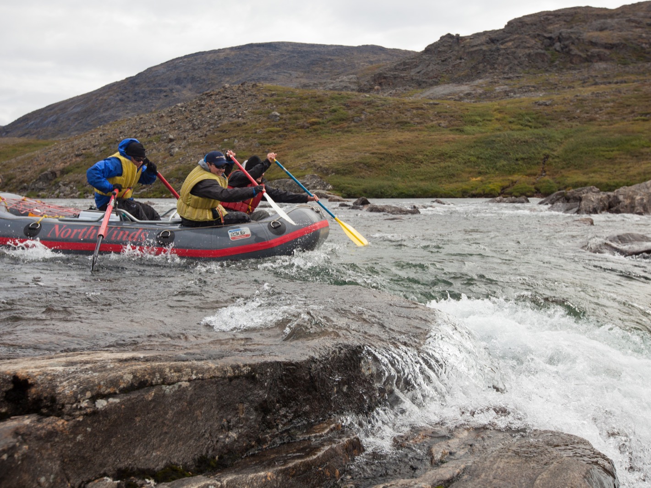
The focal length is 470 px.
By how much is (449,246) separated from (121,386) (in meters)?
14.1

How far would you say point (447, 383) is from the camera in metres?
5.42

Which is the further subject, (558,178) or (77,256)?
(558,178)

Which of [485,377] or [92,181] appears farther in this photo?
[92,181]

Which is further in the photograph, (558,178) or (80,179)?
(80,179)

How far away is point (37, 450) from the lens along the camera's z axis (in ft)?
9.02

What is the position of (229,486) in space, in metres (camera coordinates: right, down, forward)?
(-0.64, 1.62, 3.11)

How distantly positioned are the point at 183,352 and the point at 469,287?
7437 mm

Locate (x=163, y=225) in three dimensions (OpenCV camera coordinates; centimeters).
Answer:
(-448, -51, 1283)

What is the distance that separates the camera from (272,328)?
6127 millimetres

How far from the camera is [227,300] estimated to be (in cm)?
790

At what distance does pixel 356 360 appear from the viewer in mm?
4927

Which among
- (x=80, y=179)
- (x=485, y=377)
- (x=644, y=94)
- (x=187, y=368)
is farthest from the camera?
(x=644, y=94)

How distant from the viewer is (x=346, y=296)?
8.21 m

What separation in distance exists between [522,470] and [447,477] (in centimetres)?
66

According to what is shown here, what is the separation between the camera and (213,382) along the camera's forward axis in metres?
3.74

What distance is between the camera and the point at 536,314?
8398mm

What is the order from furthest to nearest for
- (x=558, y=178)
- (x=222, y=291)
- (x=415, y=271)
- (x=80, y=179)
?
(x=80, y=179)
(x=558, y=178)
(x=415, y=271)
(x=222, y=291)

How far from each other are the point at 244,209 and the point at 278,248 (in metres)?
2.63

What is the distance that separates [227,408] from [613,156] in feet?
211

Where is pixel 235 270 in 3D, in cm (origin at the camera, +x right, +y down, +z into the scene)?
(-214, 62, 1104)

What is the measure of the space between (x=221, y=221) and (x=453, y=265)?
6362 mm

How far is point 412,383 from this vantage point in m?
5.17
